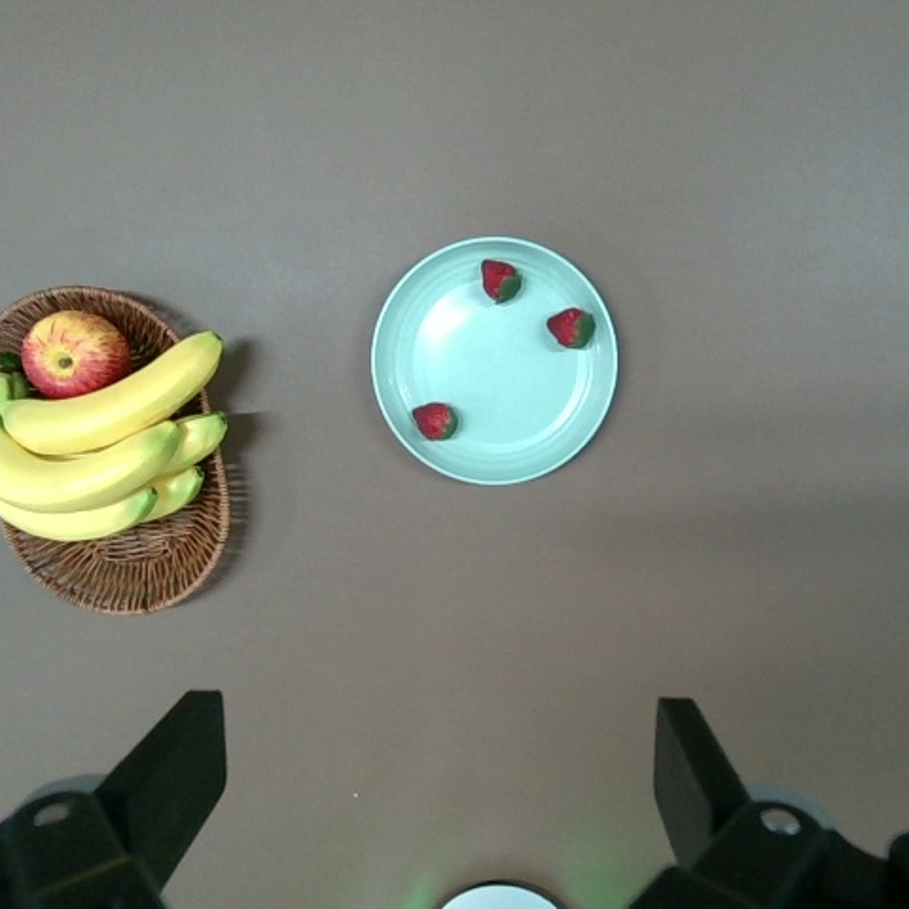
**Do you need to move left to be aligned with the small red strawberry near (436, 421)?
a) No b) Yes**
b)

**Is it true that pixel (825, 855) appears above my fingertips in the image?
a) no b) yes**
a)

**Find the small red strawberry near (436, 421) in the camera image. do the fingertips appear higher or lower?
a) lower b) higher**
a)

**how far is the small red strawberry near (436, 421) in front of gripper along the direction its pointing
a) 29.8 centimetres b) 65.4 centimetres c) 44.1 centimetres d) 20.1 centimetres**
c)

